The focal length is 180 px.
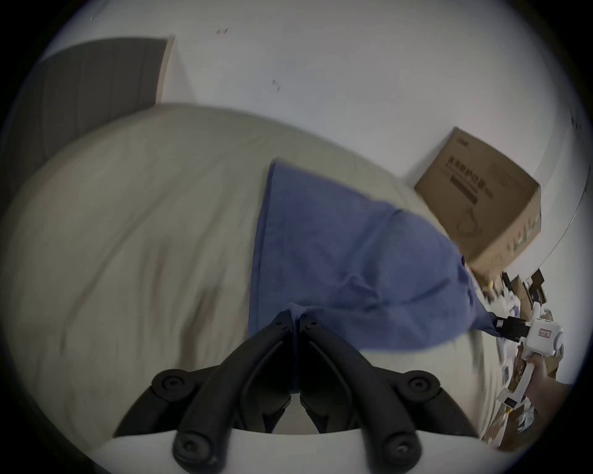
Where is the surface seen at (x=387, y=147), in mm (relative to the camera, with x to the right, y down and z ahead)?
(467, -464, 747)

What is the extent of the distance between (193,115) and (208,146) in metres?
0.28

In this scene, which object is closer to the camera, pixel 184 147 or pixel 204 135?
pixel 184 147

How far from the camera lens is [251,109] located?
2.101 feet

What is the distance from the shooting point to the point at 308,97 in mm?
600

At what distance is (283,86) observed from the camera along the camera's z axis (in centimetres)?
56.5

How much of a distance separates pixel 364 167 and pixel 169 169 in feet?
1.86

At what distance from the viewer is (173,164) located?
210mm

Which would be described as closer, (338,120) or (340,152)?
(340,152)

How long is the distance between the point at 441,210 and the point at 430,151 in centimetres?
35.3

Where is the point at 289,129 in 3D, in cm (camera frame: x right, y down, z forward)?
(-2.4, -37.6, 53.6)

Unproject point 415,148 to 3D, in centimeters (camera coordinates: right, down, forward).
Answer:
(64.2, -48.1, 72.5)

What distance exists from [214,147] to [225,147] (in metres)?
0.02

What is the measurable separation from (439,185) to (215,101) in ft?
3.93

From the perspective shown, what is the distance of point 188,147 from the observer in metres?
0.25

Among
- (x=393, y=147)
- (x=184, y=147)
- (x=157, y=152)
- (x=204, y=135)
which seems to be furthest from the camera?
(x=393, y=147)

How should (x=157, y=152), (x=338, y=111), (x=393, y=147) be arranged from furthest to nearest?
(x=393, y=147) > (x=338, y=111) > (x=157, y=152)

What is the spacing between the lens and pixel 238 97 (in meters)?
0.59

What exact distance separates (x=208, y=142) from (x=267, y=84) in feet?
1.78

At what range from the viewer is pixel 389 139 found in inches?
27.97

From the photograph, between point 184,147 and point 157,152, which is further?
point 184,147

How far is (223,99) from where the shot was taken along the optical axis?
1.931ft

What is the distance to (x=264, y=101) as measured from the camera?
2.022ft
